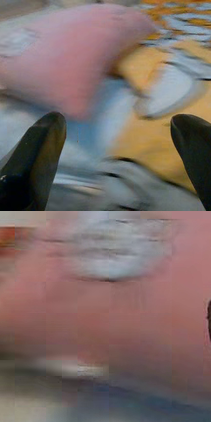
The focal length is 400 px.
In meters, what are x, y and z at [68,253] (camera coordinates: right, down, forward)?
(-0.023, -0.039, 0.247)

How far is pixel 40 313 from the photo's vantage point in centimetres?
24.1

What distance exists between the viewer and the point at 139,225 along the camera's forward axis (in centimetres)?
26.1

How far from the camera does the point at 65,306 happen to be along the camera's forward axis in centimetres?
23.8

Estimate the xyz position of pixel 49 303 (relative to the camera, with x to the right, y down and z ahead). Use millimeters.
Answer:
(-34, -8, 239)

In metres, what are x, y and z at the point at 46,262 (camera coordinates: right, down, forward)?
(-0.037, -0.033, 0.246)

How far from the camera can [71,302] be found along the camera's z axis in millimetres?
237

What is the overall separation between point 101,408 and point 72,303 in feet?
0.390

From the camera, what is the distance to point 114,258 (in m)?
0.244

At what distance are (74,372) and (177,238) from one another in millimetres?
104

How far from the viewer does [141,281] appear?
23.5cm

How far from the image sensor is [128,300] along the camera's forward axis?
0.231m

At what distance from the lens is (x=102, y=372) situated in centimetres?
24.4

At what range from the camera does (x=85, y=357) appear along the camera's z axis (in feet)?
0.787
